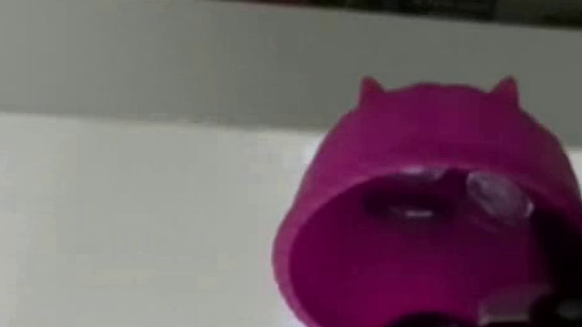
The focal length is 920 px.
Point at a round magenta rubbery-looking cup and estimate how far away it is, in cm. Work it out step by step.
Pixel: (433, 131)
Endpoints: (278, 229), (573, 172)
Apparent size = √((573 - 278)² + (229 - 172)²) = 300 px
Physical size ≈ 5.2 cm
Distance from the camera = focal length × physical size / apparent size = 920 × 5.2 / 300 = 15.9 cm
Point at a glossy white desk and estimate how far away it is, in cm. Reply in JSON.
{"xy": [93, 245], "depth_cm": 26.5}
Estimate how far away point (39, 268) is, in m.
0.27
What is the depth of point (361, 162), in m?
0.15
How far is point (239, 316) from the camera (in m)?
0.29
